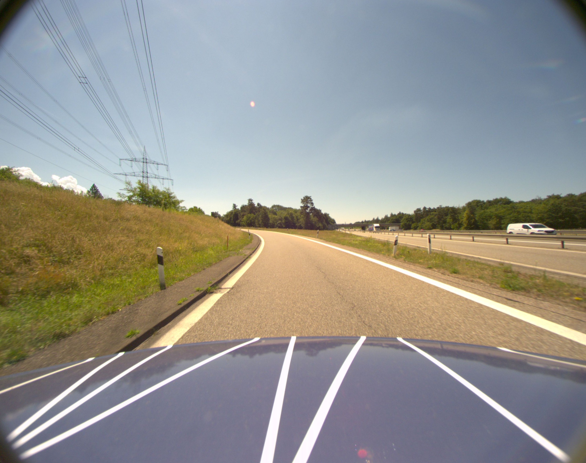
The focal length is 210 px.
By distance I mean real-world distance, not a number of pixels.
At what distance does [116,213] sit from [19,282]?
25.4 ft

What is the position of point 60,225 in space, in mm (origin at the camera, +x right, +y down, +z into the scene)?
(-8378, -286, 7386)

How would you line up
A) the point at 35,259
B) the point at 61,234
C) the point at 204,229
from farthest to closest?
the point at 204,229
the point at 61,234
the point at 35,259

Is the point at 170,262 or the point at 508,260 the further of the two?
the point at 508,260

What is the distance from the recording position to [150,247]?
9637 millimetres

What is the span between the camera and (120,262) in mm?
6962

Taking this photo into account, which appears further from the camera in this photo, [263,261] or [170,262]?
[263,261]

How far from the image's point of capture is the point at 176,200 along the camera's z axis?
28.1 metres

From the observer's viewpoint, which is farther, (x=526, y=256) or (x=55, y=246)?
(x=526, y=256)

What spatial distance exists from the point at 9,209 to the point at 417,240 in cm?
2850

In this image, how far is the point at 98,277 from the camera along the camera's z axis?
5.86m

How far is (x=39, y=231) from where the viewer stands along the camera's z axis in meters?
6.40

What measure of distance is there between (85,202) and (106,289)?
7966mm

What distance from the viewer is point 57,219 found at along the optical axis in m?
7.35

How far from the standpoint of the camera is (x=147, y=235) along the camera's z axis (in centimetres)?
1128

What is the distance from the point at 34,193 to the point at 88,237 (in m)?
3.00

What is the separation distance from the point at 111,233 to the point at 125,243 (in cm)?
113

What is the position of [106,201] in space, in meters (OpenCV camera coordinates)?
(-10.70, -1.82, 11.74)

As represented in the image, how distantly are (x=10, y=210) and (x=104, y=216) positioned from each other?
390cm

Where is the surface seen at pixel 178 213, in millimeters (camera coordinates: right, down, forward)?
(-12738, -2261, 22753)

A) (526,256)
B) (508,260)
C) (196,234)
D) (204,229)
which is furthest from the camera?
(204,229)

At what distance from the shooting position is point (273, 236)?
1339 inches

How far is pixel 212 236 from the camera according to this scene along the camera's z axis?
1902cm
